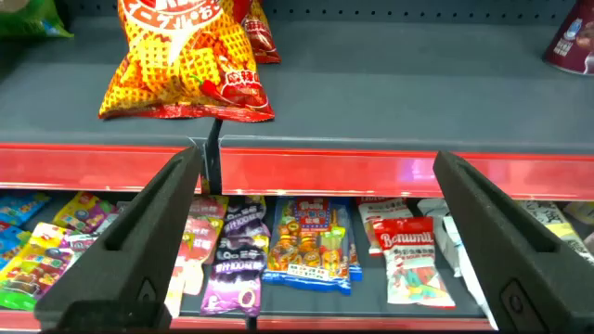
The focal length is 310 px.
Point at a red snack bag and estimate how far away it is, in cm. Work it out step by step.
Pixel: (403, 233)
Opposite edges: (404, 218), (421, 303)
Apparent size = √((421 − 404)² + (303 − 218)²) = 87 px
Actual size ≈ 15.7 cm
Distance from the camera = focal length × actual size / apparent size = 310 × 15.7 / 87 = 55.9 cm
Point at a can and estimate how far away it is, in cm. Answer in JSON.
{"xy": [570, 50], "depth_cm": 33.5}
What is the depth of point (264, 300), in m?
0.527
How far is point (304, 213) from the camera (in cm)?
61.1
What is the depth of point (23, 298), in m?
0.543
